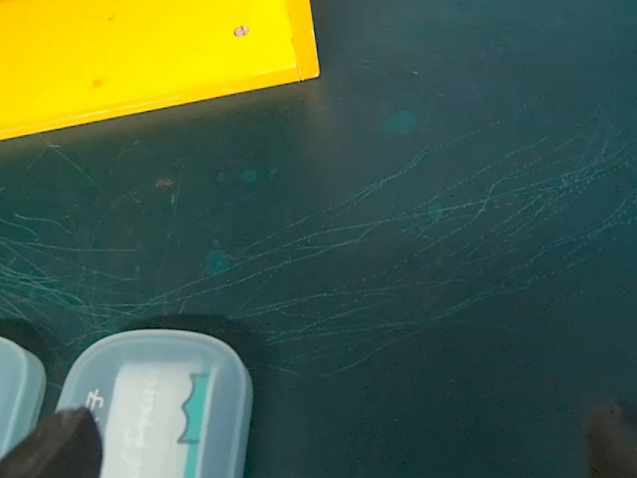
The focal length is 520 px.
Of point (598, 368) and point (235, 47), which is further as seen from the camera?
point (235, 47)

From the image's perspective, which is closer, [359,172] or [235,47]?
[359,172]

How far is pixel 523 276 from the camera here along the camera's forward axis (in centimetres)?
25.0

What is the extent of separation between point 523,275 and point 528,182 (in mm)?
50

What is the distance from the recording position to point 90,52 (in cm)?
32.1

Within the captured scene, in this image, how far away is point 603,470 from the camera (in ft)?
0.329

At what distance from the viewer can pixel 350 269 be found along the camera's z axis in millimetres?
258

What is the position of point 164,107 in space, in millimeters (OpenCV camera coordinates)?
(-92, -76, 309)

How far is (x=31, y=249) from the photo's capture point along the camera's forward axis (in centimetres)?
27.7

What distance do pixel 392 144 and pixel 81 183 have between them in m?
0.174

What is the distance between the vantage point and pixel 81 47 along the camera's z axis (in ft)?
1.062

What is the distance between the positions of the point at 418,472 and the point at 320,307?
7.4 cm

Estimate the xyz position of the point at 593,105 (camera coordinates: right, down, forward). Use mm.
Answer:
(158, -72, 287)

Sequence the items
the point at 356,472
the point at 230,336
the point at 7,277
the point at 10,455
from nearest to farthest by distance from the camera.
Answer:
the point at 10,455 < the point at 356,472 < the point at 230,336 < the point at 7,277

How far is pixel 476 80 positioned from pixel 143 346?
0.224 m

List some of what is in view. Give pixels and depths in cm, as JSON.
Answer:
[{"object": "outermost teal case", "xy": [168, 472], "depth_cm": 21.3}]

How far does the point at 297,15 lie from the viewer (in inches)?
10.43

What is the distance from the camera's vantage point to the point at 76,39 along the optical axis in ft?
1.076
